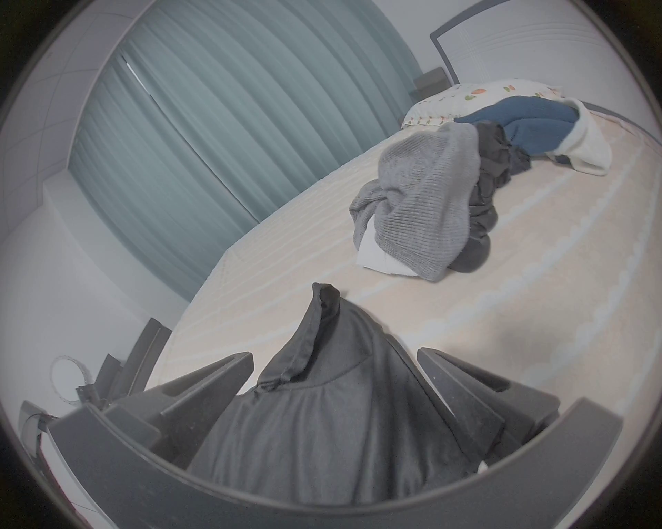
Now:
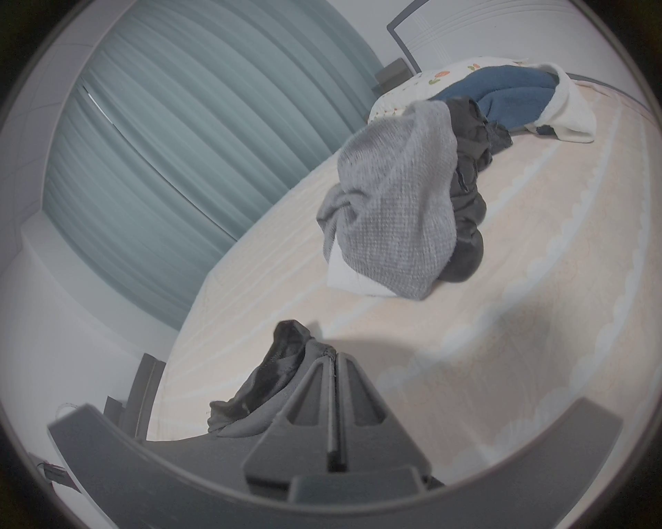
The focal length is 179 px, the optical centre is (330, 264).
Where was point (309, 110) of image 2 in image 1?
[345, 105]
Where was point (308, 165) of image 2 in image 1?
[338, 158]
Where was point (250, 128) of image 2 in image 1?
[286, 116]
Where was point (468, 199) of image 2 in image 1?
[483, 209]
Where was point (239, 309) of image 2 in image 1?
[263, 282]
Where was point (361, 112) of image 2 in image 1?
[396, 114]
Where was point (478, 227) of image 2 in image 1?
[488, 233]
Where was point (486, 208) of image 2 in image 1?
[497, 219]
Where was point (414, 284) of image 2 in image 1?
[432, 265]
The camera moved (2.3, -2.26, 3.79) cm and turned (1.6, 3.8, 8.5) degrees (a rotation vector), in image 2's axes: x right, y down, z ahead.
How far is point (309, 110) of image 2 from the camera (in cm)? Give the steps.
Same point in image 1: (345, 105)
Lens distortion: too large to triangulate
Depth ~ 97.0 cm
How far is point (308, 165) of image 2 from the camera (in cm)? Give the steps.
Same point in image 1: (338, 158)
Lens distortion: too large to triangulate
Depth ~ 118.7 cm
